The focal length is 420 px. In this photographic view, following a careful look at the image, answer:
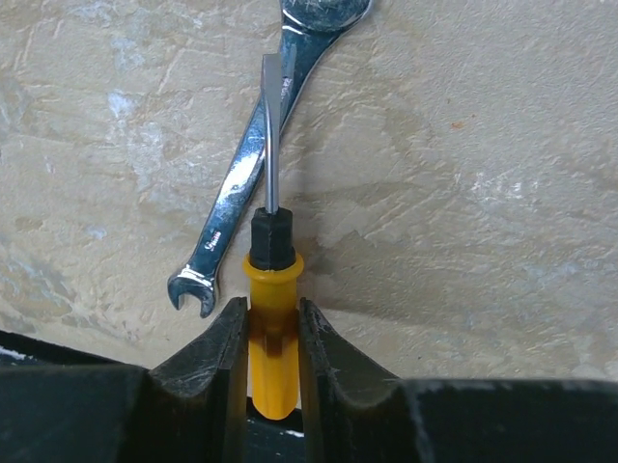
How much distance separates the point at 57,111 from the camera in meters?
0.137

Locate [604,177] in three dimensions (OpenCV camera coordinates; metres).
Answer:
(0.081, -0.015, 0.120)

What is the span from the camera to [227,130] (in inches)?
5.16

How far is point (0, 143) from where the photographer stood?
0.147 metres

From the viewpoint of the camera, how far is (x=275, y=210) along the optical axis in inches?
4.85

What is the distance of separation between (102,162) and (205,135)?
0.042 meters

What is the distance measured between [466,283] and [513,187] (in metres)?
0.035

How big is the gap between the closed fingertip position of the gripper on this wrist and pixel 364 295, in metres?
0.032

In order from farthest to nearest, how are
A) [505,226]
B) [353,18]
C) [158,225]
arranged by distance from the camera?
[158,225], [505,226], [353,18]

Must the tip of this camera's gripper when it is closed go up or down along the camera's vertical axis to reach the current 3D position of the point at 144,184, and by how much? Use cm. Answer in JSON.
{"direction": "up", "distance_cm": 4.5}

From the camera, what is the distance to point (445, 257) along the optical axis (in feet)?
0.457

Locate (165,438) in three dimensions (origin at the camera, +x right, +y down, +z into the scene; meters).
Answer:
(-0.016, 0.023, 0.044)

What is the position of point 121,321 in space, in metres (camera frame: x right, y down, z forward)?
(-0.083, 0.040, 0.180)

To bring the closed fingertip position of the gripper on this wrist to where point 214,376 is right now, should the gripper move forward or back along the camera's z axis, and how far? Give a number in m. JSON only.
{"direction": "back", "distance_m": 0.071}

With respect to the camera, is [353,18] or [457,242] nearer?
[353,18]

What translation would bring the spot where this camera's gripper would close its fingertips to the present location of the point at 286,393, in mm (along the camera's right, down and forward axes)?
(3, 31, 4)

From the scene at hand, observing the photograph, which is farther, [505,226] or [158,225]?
[158,225]

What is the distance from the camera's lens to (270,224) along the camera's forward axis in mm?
120

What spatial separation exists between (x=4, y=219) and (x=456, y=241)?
0.573 ft

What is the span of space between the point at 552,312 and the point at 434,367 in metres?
0.046

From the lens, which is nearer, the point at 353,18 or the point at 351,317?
the point at 353,18

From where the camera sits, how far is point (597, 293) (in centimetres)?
13.6

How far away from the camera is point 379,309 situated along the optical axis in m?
0.153

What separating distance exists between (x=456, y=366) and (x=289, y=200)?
0.291ft

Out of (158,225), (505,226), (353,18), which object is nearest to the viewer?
(353,18)

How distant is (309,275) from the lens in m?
0.151

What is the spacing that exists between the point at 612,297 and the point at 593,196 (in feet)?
0.120
